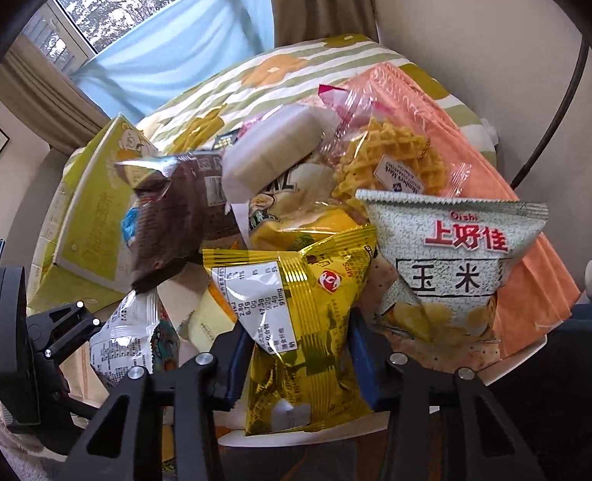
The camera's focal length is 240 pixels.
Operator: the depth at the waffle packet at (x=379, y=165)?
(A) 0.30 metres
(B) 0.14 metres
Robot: B
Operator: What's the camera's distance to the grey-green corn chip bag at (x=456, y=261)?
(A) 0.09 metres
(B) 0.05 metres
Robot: A
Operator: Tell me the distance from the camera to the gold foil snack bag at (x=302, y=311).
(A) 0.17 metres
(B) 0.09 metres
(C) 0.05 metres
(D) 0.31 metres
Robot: B
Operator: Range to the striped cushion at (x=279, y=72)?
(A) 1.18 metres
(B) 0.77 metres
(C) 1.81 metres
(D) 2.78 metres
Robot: B
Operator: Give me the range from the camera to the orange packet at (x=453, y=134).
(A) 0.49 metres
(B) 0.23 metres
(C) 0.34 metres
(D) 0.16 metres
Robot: D
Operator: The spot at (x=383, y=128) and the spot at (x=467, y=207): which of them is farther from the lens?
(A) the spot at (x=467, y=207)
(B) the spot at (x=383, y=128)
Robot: B
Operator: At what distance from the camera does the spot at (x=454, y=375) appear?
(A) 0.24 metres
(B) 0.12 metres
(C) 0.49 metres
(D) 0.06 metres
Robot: D
